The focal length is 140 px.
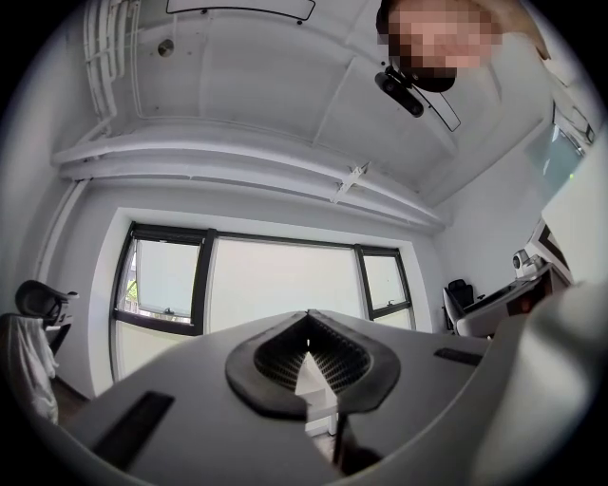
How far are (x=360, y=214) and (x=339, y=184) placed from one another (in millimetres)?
585

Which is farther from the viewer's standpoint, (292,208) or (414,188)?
(414,188)

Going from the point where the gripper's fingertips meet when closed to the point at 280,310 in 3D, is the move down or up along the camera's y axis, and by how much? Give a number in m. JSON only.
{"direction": "down", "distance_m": 0.573}

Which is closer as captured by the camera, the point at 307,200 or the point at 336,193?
the point at 336,193

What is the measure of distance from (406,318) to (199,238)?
9.045ft

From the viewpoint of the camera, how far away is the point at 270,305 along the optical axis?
1218mm

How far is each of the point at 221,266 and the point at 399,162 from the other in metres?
3.23

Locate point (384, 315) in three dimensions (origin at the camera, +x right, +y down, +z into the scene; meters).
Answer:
(0.978, 0.913, 1.541)

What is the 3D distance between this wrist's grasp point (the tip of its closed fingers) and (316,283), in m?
1.41

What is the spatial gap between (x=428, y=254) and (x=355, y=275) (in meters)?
1.55

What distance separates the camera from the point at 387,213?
153.8 centimetres

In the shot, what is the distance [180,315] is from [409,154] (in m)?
3.86

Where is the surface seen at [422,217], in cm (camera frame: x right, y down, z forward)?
(167.6, -35.4, 171.6)

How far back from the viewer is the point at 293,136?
1664 millimetres

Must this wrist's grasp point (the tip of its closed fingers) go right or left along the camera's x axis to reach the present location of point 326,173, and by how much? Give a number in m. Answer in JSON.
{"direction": "right", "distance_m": 0.146}

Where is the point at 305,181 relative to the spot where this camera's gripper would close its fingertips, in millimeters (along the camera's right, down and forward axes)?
(-9, -535, 974)

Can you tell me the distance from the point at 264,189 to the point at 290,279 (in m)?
0.88

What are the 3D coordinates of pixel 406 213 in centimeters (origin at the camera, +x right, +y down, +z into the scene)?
(124.6, -36.5, 155.0)

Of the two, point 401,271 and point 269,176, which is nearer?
point 269,176

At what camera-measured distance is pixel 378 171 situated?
229.1cm

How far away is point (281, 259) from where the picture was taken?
143.8 cm

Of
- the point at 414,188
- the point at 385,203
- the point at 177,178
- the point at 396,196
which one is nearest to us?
the point at 177,178

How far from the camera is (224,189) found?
1.11 metres

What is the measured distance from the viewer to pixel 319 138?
1.83 metres

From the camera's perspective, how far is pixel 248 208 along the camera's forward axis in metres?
1.16

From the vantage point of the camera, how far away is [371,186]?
1.15 metres

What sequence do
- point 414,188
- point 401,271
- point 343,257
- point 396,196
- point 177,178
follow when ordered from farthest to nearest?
point 414,188 > point 401,271 > point 343,257 > point 396,196 > point 177,178
